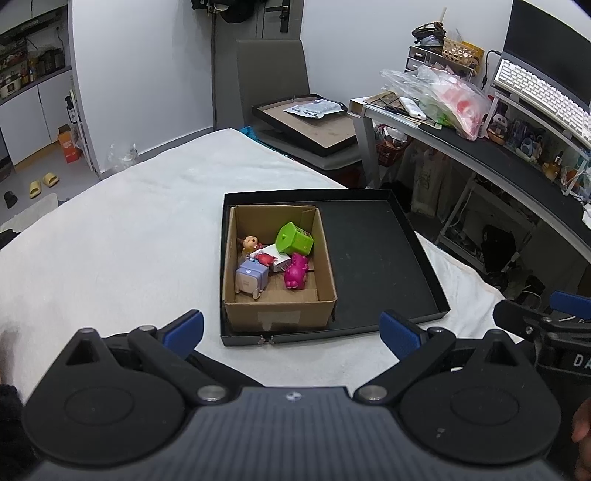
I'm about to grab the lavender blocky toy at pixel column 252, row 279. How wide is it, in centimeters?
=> 5.4
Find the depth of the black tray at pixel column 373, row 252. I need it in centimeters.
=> 53.4
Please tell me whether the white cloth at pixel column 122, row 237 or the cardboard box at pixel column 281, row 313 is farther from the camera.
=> white cloth
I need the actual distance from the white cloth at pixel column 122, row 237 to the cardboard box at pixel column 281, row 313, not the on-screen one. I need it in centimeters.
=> 39.7
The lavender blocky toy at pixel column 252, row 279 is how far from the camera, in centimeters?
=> 41.0
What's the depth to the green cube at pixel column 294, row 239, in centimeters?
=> 45.2
